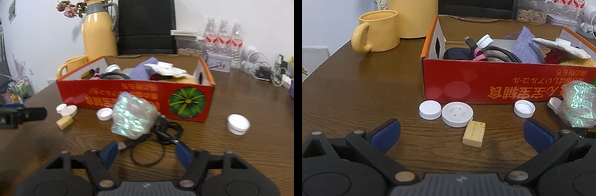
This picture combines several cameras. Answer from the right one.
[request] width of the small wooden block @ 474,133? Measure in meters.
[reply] About 0.022 meters, judging by the image.
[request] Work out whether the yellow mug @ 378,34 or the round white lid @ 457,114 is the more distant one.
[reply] I'd go with the yellow mug.
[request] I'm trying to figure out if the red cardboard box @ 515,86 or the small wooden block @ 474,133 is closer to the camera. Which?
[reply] The small wooden block is nearer the lens.
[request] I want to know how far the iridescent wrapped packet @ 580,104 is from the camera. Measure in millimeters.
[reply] I'd estimate 209 millimeters.
